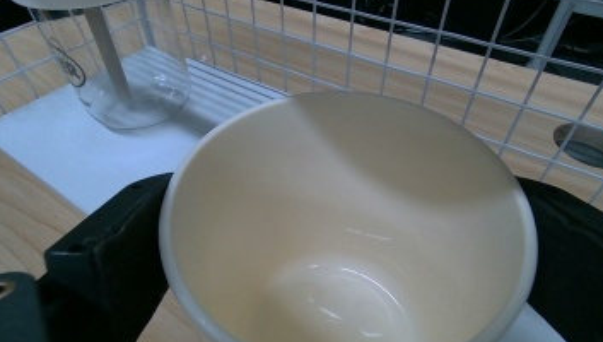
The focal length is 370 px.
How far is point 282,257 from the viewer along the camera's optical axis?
5.34 inches

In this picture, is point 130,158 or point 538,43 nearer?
point 130,158

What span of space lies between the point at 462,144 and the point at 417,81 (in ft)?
0.77

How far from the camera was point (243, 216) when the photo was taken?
4.41 inches

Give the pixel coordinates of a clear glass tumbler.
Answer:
[115, 70]

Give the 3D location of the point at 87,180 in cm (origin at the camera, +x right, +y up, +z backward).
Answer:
(-12.6, -0.6, -21.9)

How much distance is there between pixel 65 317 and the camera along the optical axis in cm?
6.3

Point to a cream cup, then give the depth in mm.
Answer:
(347,240), 138 mm

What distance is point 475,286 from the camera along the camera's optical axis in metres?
0.09

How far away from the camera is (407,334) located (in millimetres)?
114

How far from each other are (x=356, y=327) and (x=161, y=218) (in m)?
0.08

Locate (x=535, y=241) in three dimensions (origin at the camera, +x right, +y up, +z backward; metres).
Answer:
(0.047, -0.014, -0.073)

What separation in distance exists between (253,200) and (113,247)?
0.173 feet

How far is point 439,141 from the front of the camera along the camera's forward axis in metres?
0.10

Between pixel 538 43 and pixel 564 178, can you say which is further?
pixel 538 43

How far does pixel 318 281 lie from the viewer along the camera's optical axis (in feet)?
0.45

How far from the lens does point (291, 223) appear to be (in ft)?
0.43

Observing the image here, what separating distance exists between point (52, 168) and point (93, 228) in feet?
0.65

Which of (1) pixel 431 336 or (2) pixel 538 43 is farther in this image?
(2) pixel 538 43
